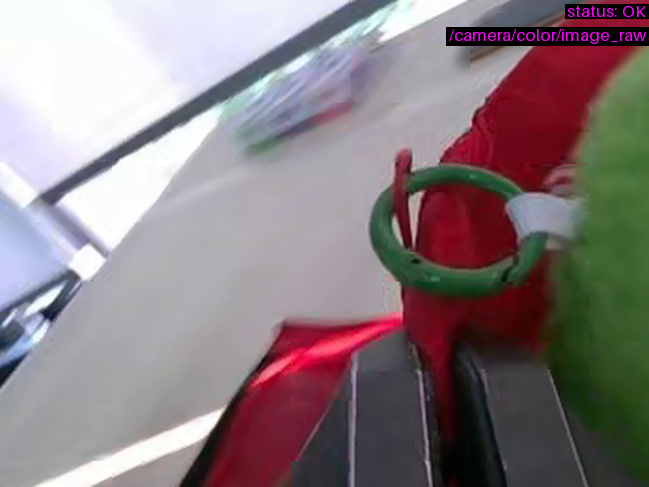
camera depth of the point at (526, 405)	0.071m
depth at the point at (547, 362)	0.086m
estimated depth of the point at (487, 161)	0.110m
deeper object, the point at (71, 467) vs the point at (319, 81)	the point at (319, 81)
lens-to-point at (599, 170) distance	0.086m
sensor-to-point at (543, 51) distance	0.116m
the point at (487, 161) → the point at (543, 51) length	0.021m
